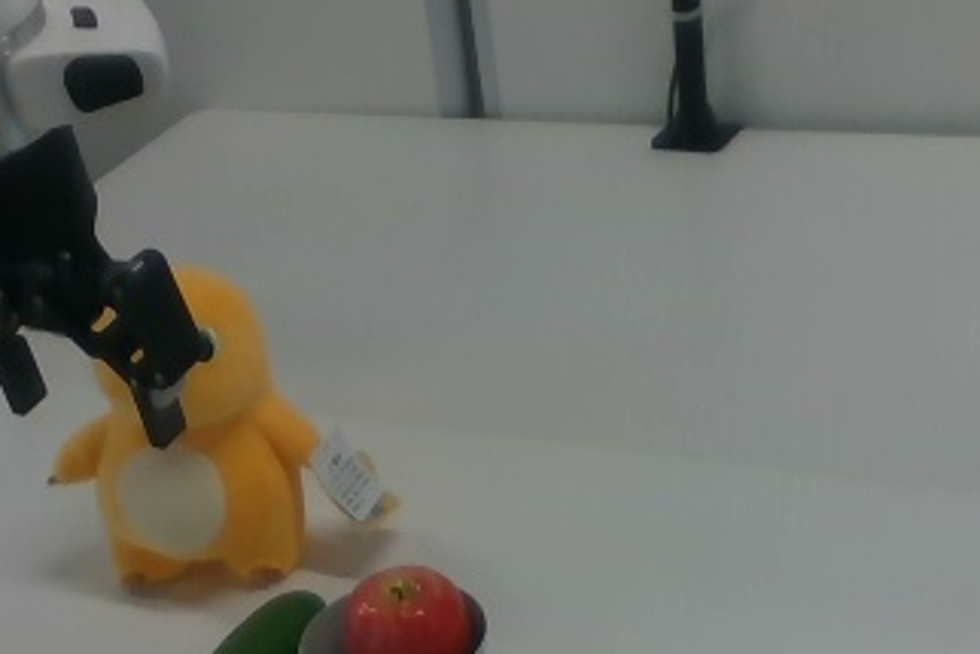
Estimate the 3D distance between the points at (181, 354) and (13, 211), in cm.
10.1
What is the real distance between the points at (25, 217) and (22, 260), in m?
0.021
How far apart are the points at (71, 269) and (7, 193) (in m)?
0.050
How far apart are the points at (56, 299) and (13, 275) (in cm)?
2.7
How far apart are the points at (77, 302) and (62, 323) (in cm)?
1.4
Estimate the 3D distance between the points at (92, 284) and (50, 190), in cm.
4.9
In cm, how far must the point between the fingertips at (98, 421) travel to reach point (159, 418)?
5.4
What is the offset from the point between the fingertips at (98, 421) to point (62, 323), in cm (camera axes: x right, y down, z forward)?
-0.5, -4.1, -6.8
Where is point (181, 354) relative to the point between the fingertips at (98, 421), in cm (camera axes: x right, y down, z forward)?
5.0, -2.7, -6.8
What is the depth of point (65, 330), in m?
0.858
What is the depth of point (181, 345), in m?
0.859
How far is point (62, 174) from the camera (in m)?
0.816
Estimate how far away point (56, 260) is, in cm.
83.7
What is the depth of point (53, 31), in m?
0.781
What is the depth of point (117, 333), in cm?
86.1
